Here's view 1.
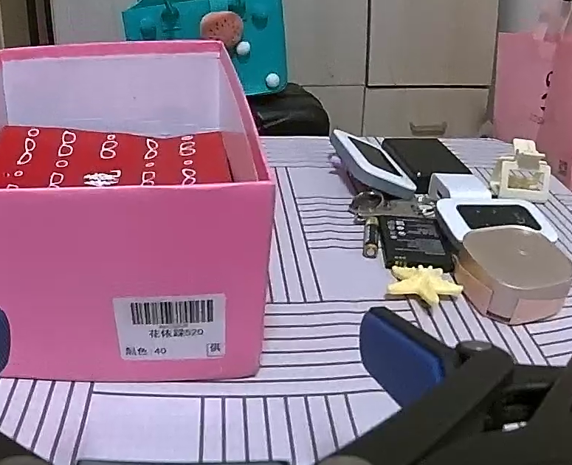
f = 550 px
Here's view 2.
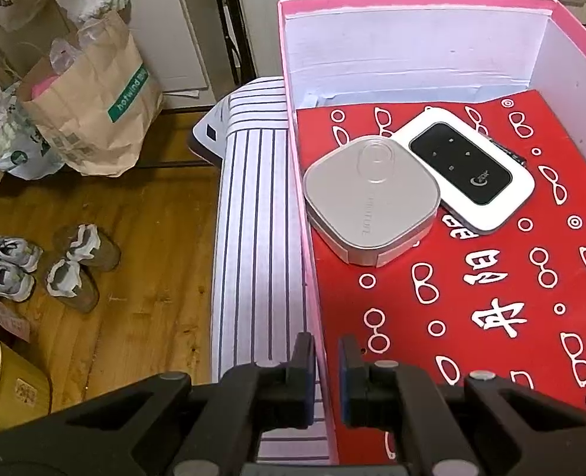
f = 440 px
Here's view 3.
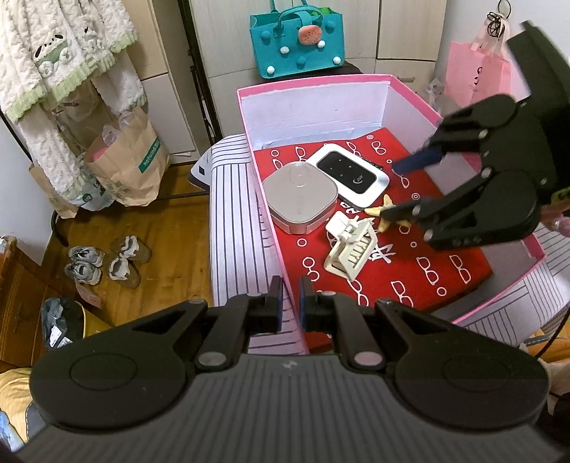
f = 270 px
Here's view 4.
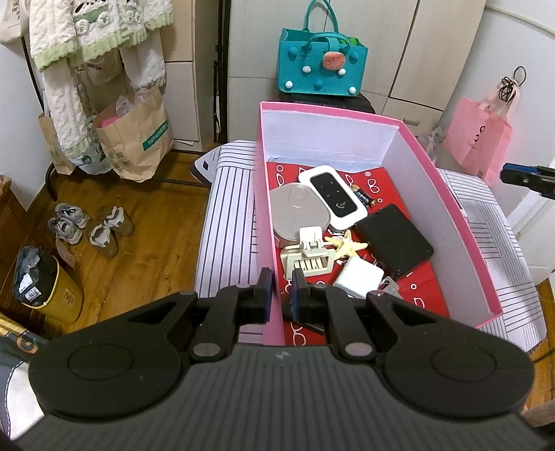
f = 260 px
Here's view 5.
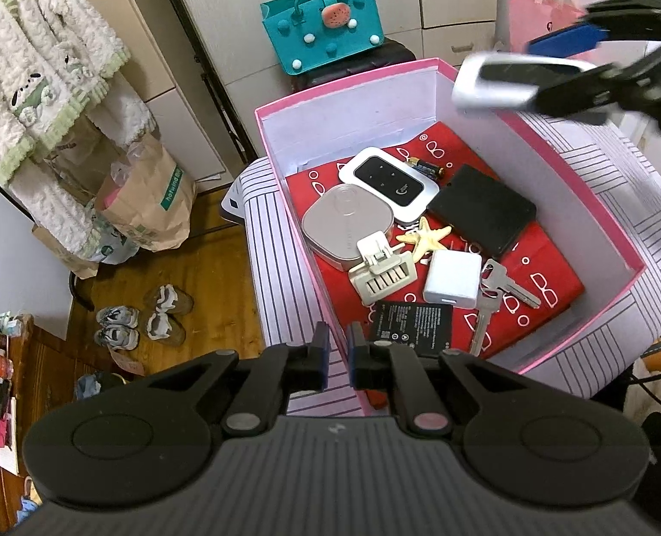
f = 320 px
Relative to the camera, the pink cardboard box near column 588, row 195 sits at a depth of 16.9 centimeters.
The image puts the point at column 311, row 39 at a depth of 66.2 centimeters.
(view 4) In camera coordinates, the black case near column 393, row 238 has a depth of 27.7 centimeters.
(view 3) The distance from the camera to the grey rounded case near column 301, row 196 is 27.3 centimeters.
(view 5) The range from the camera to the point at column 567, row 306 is 21.0 centimeters.
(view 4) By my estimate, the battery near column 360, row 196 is 33.7 centimeters from the camera.
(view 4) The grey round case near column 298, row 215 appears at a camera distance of 28.9 centimeters.
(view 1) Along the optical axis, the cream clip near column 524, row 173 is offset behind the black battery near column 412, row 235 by 6.9 centimeters.
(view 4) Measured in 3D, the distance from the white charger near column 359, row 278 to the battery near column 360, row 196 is 13.0 centimeters.
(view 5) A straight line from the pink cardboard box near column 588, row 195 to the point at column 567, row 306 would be 9.3 centimeters long.
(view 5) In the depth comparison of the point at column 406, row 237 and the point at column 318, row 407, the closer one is the point at column 318, row 407.
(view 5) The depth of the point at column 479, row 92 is 14.5 centimeters.
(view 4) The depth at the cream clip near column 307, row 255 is 24.3 centimeters.
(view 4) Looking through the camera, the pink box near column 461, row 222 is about 22.2 centimeters away.
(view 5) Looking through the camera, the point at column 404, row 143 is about 34.4 centimeters away.
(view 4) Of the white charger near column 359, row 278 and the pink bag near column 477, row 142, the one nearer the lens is the white charger.
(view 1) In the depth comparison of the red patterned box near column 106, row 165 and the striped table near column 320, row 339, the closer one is the striped table.
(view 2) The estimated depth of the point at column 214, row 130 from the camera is 43.2 centimeters.
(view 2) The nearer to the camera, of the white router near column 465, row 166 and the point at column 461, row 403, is the point at column 461, row 403.
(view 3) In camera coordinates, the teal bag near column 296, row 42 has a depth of 69.3 centimeters.
